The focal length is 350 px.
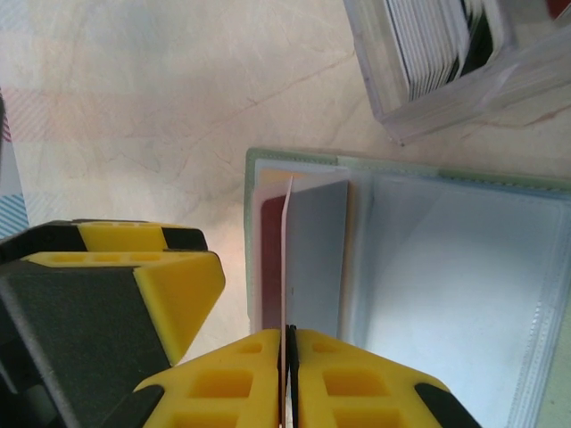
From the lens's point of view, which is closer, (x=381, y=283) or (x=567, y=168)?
(x=567, y=168)

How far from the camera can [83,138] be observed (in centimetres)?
34.6

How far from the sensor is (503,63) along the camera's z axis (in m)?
0.071

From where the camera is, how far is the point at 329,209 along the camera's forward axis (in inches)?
4.95

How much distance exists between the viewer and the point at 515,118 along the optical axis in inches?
4.36

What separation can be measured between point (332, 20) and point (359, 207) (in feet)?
0.261

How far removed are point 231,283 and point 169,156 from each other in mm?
100

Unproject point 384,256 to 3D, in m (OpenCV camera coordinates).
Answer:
(0.044, 0.018, 0.151)

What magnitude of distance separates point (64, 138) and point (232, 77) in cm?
28.2

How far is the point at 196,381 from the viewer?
66mm

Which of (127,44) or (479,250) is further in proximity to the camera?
(127,44)

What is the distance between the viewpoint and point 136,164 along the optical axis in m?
0.282

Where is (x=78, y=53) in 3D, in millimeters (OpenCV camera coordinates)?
(-186, -148, 318)

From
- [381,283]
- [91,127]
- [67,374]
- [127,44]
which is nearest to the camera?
[67,374]

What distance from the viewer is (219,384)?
7.1cm

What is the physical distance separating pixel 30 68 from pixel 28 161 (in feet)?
0.476

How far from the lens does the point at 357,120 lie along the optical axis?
0.148 meters
